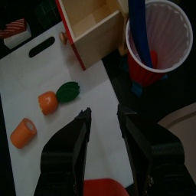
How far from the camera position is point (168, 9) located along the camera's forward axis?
0.193 meters

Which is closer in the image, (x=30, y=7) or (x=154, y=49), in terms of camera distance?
(x=154, y=49)

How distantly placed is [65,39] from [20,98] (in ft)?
0.537

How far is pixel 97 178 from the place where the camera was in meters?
0.241

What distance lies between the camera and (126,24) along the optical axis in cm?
22.4

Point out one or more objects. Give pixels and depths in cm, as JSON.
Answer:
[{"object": "white cutting board", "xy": [46, 84], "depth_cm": 30.4}]

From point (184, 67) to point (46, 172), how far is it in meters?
0.315

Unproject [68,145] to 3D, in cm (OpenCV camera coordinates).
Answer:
(-1.9, 2.3, 7.5)

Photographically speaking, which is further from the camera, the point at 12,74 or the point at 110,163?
the point at 12,74

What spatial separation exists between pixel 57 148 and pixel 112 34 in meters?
0.218

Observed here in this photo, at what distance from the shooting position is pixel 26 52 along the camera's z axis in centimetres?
33.4

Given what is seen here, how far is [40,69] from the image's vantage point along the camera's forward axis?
1.037ft

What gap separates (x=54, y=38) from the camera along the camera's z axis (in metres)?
0.332

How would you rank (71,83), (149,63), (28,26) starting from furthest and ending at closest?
(28,26) > (71,83) > (149,63)

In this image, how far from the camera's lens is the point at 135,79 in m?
0.240

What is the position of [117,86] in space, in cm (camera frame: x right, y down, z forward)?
(4.4, -2.0, 28.0)

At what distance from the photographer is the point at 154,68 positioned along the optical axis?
0.252m

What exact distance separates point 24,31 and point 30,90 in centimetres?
12.6
